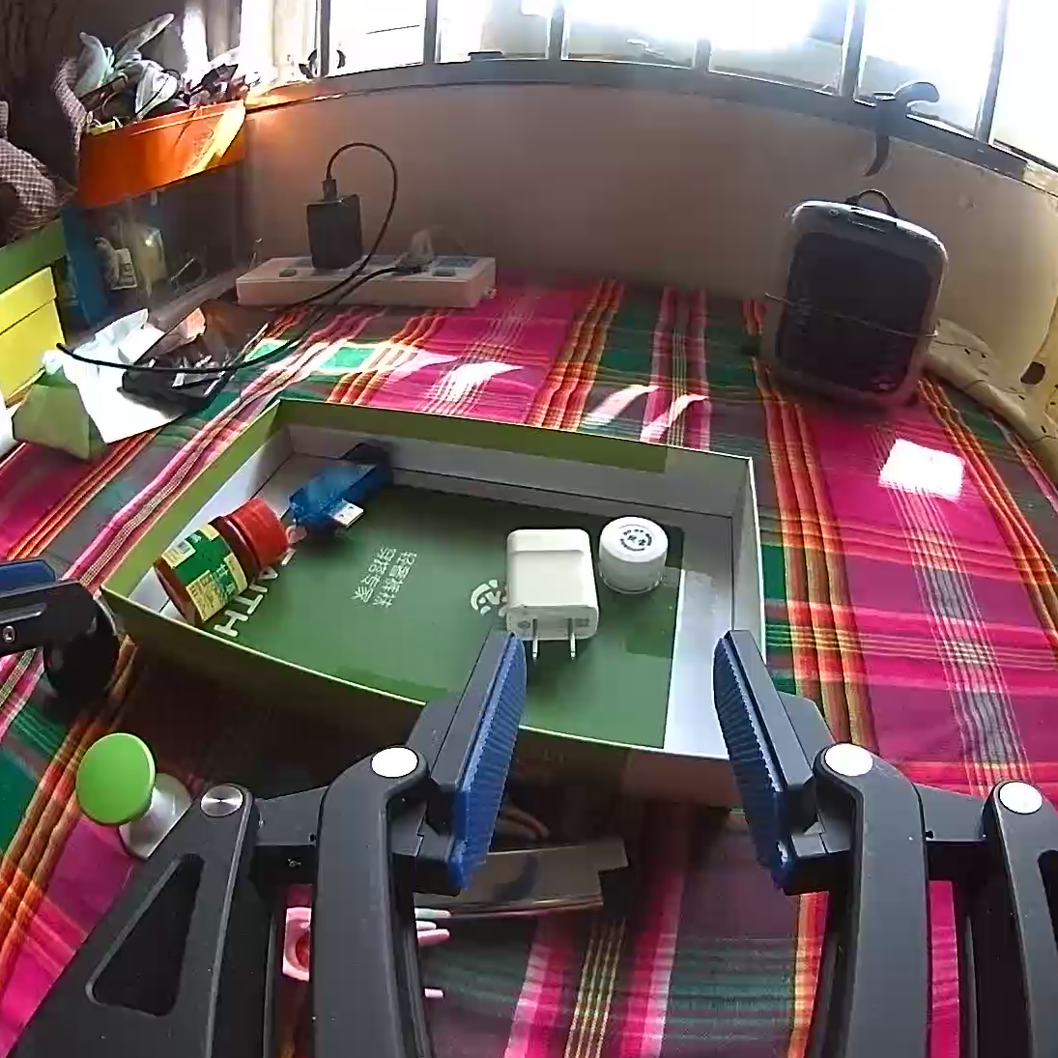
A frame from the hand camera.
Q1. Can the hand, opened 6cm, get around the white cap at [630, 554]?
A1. yes

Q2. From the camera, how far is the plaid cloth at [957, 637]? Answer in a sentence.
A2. The plaid cloth at [957, 637] sits about 23.1cm away.

